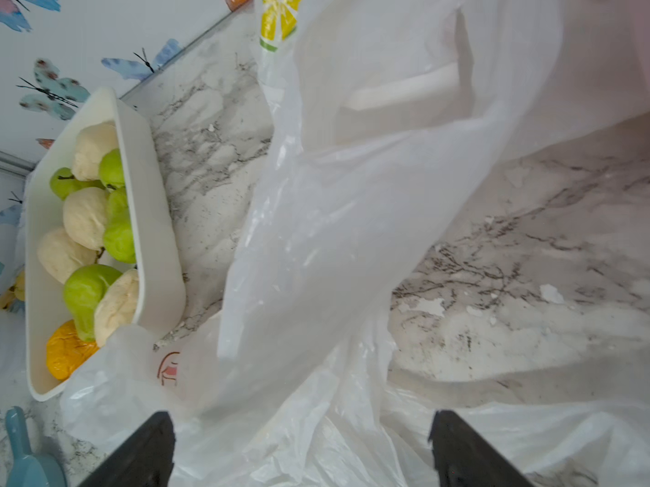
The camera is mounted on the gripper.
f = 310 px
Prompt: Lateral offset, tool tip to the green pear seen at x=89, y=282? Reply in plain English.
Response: Measured left/right from the fingertips, the green pear seen at x=89, y=282 sits 9.9 in to the left.

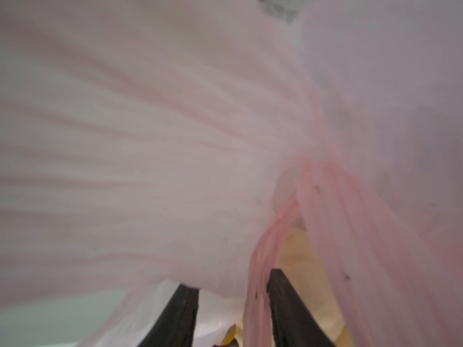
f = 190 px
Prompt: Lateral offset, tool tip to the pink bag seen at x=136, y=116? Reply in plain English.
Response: Measured left/right from the fingertips, the pink bag seen at x=136, y=116 sits 3.5 in to the left.

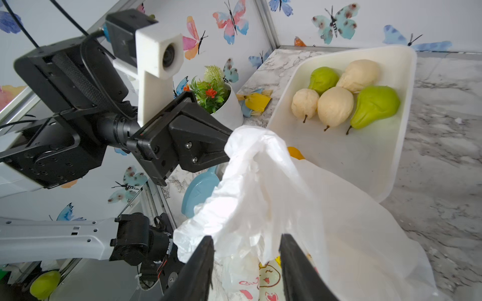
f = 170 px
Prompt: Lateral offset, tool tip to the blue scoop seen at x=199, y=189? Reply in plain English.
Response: Measured left/right from the fingertips, the blue scoop seen at x=199, y=189 sits 5.2 in to the left.

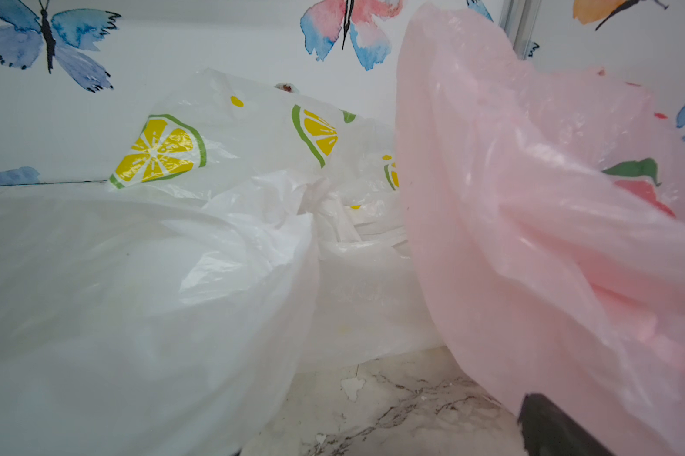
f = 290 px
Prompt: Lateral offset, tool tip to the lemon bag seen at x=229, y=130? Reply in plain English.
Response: Measured left/right from the fingertips, the lemon bag seen at x=229, y=130 sits 4.8 in to the left.

